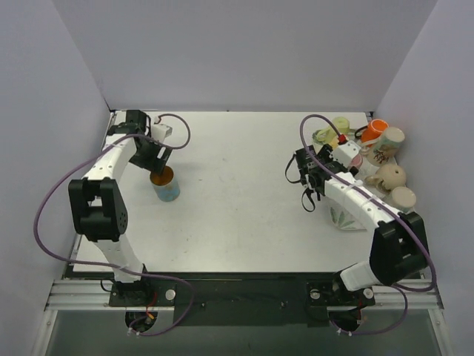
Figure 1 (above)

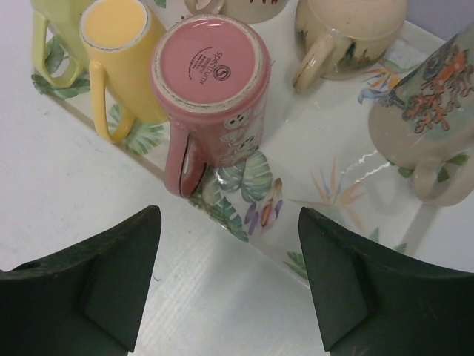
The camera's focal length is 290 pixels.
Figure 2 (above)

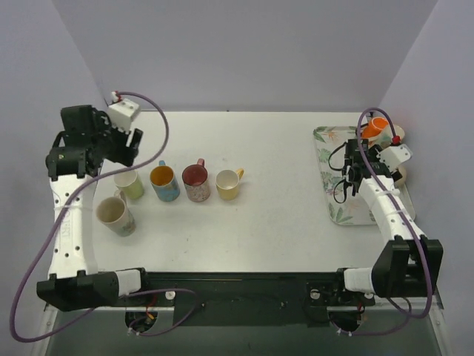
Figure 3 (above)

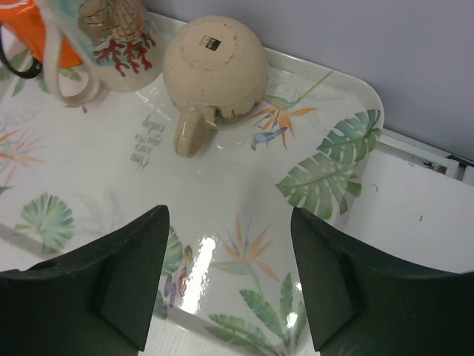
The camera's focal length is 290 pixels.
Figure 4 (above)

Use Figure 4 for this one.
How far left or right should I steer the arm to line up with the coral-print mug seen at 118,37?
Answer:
About 10.6cm to the left.
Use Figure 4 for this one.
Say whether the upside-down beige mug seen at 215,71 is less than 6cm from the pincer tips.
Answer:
No
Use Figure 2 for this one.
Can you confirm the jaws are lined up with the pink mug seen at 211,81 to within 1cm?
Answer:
No
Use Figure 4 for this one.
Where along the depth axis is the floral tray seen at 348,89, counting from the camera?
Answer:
Roughly 31.6cm from the viewpoint.
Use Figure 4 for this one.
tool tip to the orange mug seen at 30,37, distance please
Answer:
Roughly 31.0cm.
